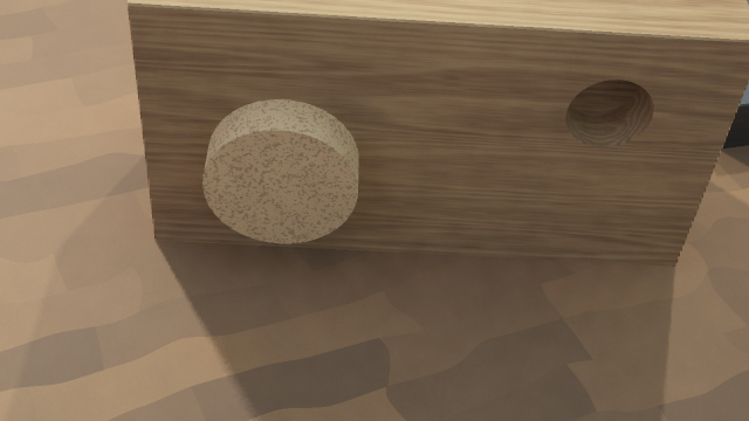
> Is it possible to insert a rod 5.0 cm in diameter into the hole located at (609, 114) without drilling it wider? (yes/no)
No.
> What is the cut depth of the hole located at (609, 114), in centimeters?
Around 1.6 cm.
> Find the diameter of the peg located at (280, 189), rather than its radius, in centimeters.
Around 4.3 cm.
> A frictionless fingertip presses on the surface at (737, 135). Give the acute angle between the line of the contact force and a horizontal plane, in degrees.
Around 0 degrees.
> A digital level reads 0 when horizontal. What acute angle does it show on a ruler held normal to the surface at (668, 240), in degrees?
Around 0 degrees.
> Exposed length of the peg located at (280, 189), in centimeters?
Around 1.3 cm.
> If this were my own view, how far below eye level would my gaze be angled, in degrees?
Around 44 degrees.
